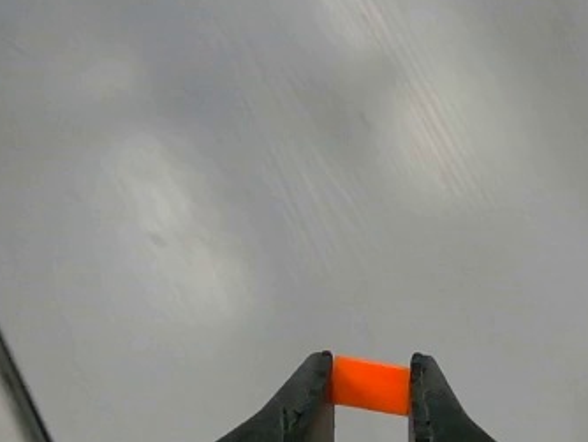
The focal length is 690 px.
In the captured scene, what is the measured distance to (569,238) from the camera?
380 mm

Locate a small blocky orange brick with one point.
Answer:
(370, 386)

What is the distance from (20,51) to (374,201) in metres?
0.238

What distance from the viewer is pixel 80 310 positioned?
427mm

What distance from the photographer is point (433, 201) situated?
15.66 inches

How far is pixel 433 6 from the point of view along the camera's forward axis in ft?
1.366

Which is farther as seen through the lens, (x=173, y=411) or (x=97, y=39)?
(x=97, y=39)

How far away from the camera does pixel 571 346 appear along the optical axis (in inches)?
14.56

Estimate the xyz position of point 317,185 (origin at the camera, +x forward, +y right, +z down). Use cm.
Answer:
(41.2, 1.5, -2.0)

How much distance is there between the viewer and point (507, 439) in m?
0.369

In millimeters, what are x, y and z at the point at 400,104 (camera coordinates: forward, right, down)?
(411, 64, -68)

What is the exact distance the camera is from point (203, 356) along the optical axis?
16.08 inches

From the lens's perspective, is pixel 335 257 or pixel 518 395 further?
pixel 335 257

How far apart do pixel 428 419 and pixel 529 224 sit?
0.310 metres

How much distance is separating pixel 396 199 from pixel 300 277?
0.236 ft

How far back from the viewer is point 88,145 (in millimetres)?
442

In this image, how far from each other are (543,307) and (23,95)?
337mm

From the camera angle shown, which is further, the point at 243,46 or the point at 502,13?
the point at 243,46
